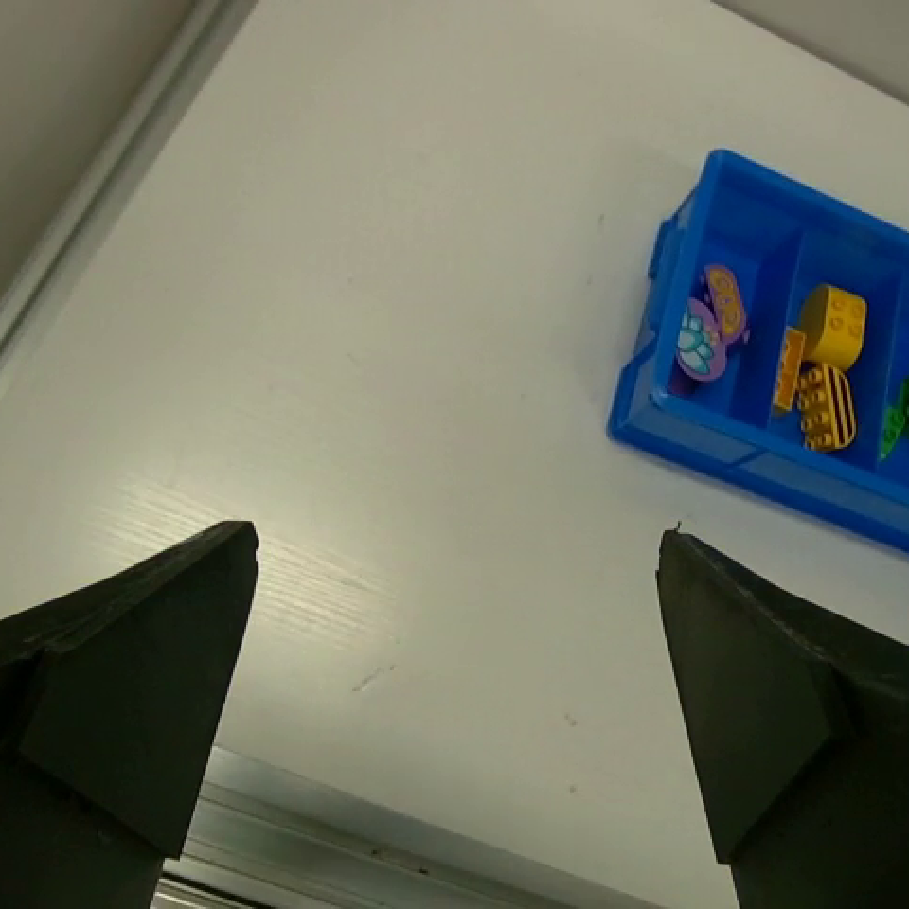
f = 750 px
Jaw opening for the yellow lego at pixel x=834, y=313? -> about 0.04 metres
Camera distance of the yellow lego at pixel x=834, y=313? -> about 0.54 metres
